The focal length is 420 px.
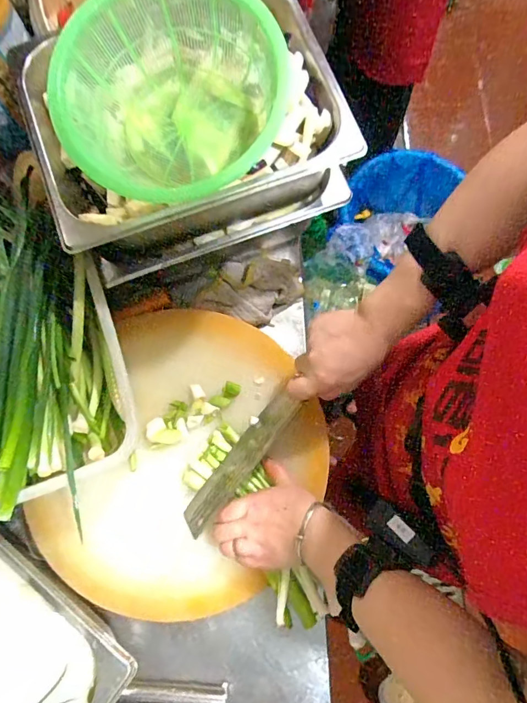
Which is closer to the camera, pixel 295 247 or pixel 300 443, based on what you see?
pixel 300 443

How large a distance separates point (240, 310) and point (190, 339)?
0.246 feet

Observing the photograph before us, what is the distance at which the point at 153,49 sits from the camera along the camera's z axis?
483 millimetres

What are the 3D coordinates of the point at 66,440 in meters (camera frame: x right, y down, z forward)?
(-0.207, 0.095, 0.454)

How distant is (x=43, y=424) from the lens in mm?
452

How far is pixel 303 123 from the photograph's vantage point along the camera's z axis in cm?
48.5

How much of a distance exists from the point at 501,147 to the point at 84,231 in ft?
1.273

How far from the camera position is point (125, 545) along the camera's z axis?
0.476m

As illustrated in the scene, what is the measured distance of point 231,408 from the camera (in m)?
0.519

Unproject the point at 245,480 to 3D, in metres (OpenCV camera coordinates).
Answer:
(-0.020, 0.147, 0.476)

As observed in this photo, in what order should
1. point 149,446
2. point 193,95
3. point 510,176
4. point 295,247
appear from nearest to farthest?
point 510,176, point 193,95, point 149,446, point 295,247

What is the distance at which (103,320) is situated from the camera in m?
0.466

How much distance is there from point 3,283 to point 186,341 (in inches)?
8.26

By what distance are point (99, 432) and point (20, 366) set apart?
0.111 meters

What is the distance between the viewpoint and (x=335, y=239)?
106.6cm

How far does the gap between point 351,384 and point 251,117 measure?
297 millimetres

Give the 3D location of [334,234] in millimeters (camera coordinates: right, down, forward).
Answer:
(177, -288, 1062)

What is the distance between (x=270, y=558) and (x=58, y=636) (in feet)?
0.722

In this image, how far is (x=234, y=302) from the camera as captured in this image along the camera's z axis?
0.564 m

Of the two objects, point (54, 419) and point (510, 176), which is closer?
point (510, 176)

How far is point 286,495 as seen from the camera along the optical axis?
1.454 ft

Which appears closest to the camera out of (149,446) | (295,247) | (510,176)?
(510,176)
